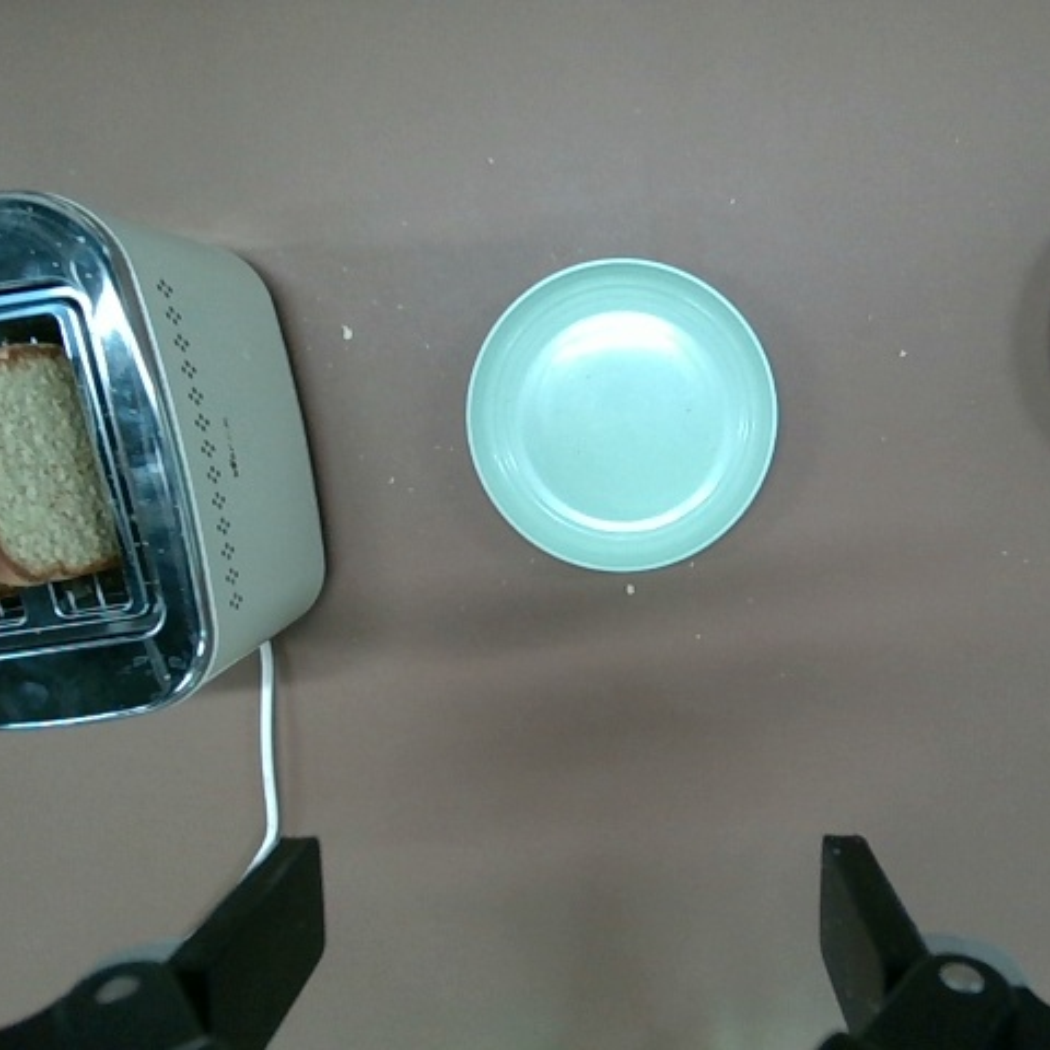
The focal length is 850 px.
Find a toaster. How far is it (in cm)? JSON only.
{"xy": [162, 318], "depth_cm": 40.3}
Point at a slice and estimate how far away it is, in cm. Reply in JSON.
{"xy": [20, 502], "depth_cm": 36.9}
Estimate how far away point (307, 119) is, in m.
0.533
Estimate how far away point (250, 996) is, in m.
0.122
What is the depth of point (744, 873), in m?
0.624
